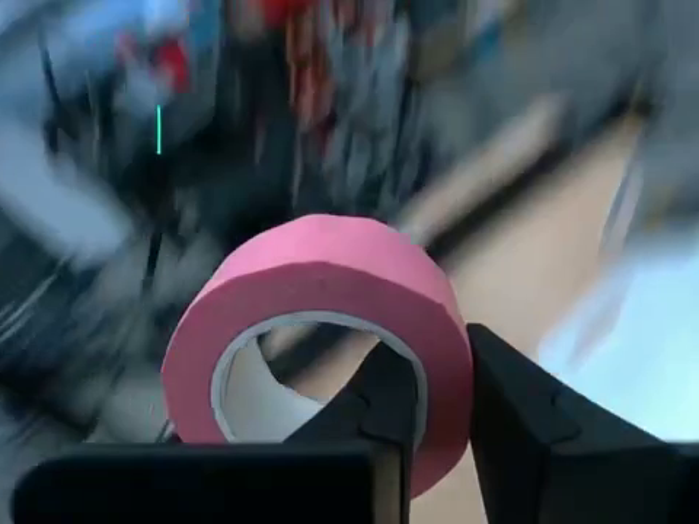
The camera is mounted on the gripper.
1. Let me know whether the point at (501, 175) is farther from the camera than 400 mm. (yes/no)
yes
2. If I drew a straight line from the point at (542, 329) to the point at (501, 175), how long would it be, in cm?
approximately 27.9 cm
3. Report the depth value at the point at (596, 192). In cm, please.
approximately 50.1 cm
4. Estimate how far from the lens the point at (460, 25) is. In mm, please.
approximately 2162 mm
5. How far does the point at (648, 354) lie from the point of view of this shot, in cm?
approximately 32.7 cm
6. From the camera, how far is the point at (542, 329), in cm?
approximately 40.9 cm
